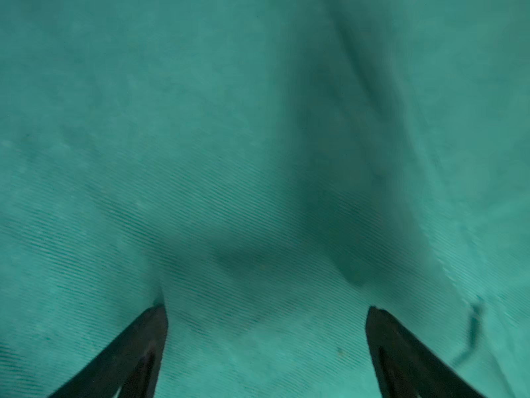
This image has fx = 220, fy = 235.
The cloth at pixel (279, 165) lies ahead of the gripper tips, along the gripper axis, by 3.4 centimetres.
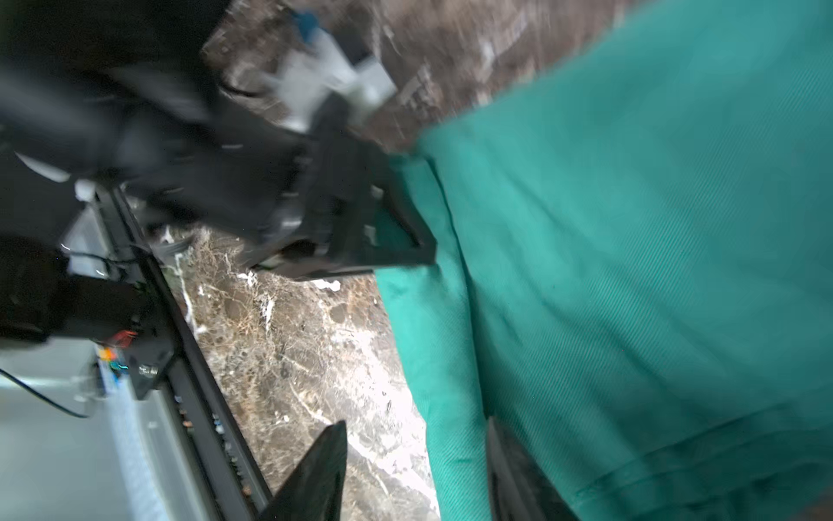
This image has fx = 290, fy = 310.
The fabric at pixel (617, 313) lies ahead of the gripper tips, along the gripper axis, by 6.9 centimetres.
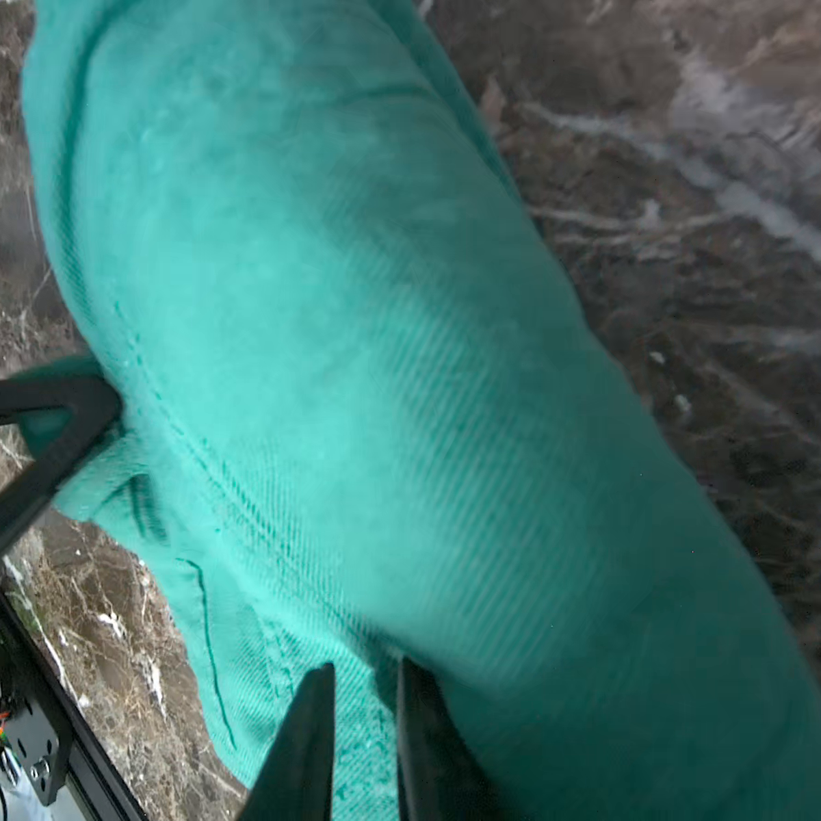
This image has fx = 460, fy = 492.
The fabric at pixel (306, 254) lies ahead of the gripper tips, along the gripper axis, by 1.9 centimetres.
